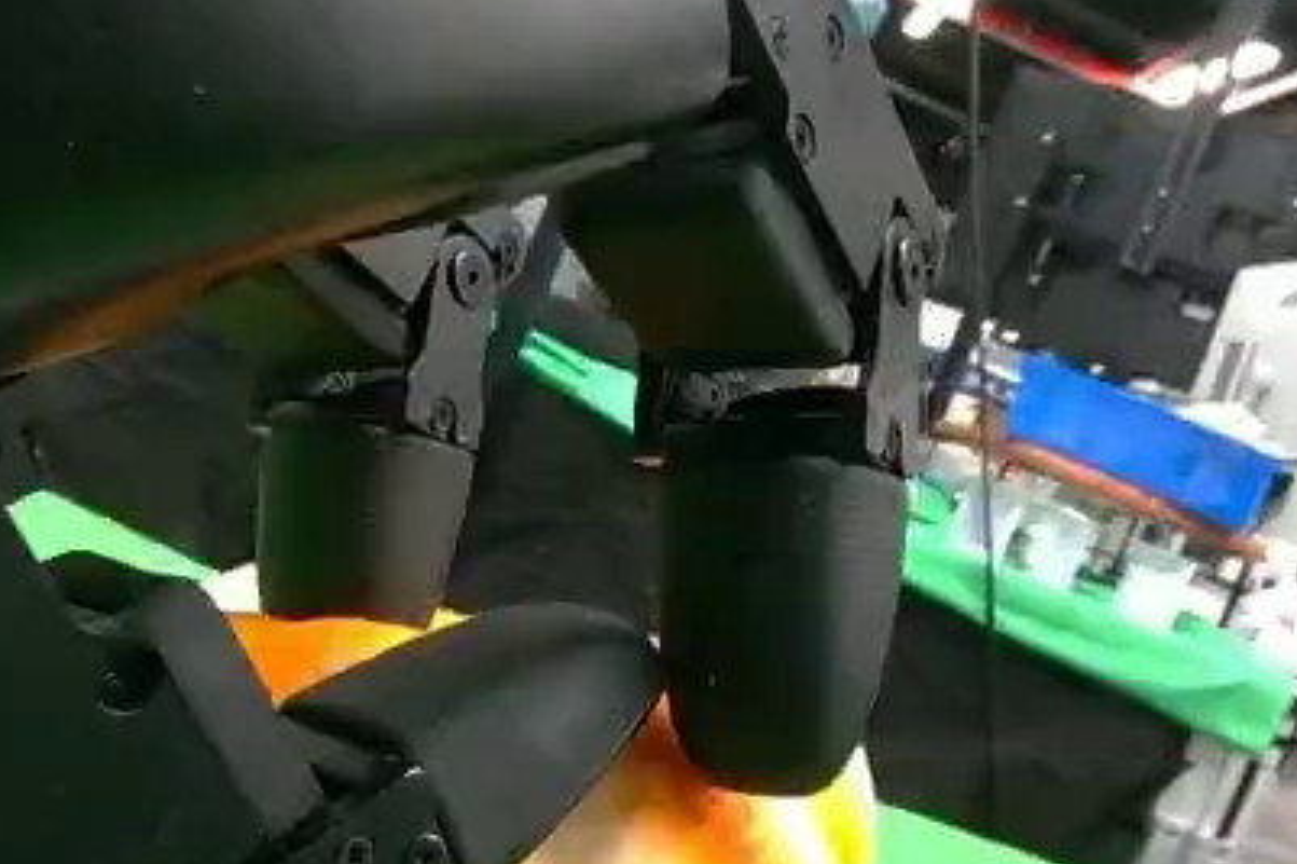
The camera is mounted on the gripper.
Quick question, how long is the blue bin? About 23.8 cm.
